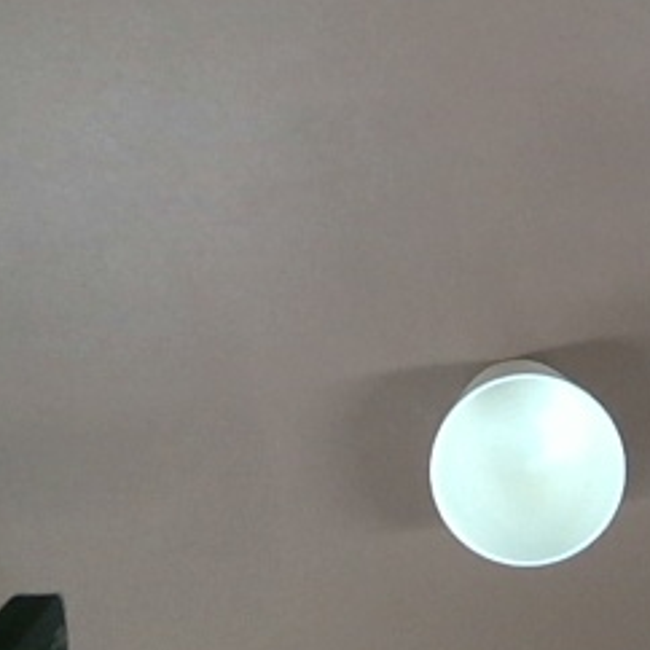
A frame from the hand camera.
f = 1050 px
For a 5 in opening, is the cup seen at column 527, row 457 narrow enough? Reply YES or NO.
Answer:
YES.
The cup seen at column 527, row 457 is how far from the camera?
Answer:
~46.5 cm.
